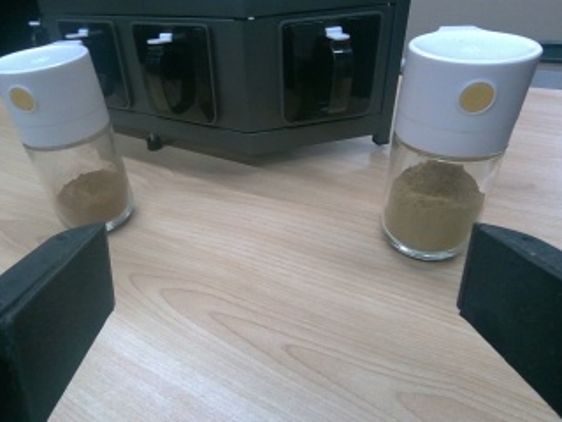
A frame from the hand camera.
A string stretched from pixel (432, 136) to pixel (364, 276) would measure 0.097 meters.
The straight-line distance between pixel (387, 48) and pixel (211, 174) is 0.188 meters.
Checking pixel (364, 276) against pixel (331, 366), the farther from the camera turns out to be pixel (364, 276).
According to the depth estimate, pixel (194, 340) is 0.215 meters from the camera.
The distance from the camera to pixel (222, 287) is 0.247 meters.
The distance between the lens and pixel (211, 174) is 0.360 meters.
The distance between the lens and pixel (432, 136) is 0.210 meters.
